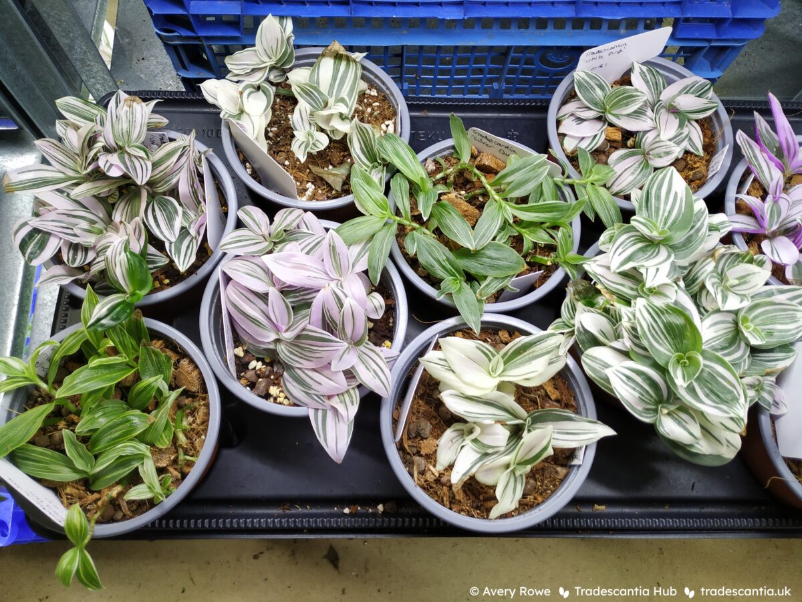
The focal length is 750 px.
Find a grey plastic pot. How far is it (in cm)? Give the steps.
Location: (430, 503)
Edge pixels: (402, 354), (562, 506)
Span in pixels = sqrt((562 - 402)^2 + (506 - 354)^2) = 221 px
True span: about 12.3 cm
Distance = focal length * true span / span in pixels = 750 * 12.3 / 221 = 41.7 cm
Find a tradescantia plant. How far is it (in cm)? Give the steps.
Location: (488, 236)
Edge pixels: (339, 226), (616, 221)
Span in pixels = sqrt((616 - 339)^2 + (226 - 221)^2) = 277 px
True span: about 16.4 cm
Distance = focal length * true span / span in pixels = 750 * 16.4 / 277 = 44.4 cm
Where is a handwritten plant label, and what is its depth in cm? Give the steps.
Location: (212, 207)
Edge pixels: (204, 155), (216, 247)
Span in pixels = sqrt((216 - 204)^2 + (247 - 155)^2) = 93 px
True span: about 5.6 cm
Distance = focal length * true span / span in pixels = 750 * 5.6 / 93 = 45.2 cm
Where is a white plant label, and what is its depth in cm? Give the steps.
Location: (502, 148)
Edge pixels: (468, 133), (561, 172)
Span in pixels = sqrt((561 - 468)^2 + (172 - 133)^2) = 101 px
True span: about 6.5 cm
Distance = focal length * true span / span in pixels = 750 * 6.5 / 101 = 48.3 cm
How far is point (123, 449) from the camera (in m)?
0.394
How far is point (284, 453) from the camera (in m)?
0.467
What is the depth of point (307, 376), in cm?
41.0
